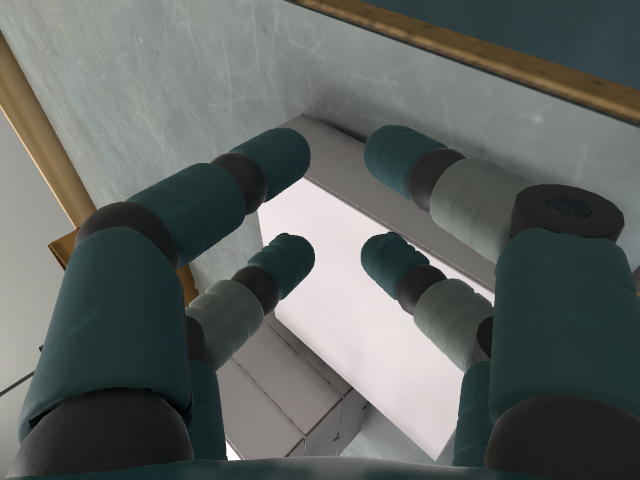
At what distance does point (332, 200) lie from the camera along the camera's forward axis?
221mm

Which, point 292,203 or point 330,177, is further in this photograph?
point 292,203

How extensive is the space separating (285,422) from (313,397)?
0.03 metres

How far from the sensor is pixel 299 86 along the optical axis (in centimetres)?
26.8

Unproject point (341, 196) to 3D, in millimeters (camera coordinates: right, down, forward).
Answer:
(11, -23, 218)

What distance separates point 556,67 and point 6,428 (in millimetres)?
4472

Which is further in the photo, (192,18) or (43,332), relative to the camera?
(43,332)

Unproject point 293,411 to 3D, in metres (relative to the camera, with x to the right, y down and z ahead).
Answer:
(-0.024, 0.156, 0.372)

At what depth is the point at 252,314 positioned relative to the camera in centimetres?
11.3

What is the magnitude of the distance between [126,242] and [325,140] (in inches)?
7.86

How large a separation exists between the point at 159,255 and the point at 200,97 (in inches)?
13.47

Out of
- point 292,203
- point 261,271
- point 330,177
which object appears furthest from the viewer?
point 292,203

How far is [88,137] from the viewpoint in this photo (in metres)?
0.80

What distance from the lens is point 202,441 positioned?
0.268 ft

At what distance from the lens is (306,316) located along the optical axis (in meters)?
0.34

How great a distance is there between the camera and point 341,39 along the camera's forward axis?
0.729 feet

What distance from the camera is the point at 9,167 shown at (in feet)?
7.79

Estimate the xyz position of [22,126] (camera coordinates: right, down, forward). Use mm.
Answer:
(-714, -272, 981)

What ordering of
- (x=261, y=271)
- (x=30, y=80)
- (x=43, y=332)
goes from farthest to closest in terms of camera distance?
(x=43, y=332) > (x=30, y=80) > (x=261, y=271)

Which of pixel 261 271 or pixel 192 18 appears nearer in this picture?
pixel 261 271

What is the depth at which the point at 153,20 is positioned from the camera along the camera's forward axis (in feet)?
1.19

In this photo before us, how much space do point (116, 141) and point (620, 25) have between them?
2.950 ft

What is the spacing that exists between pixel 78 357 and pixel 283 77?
25.7cm
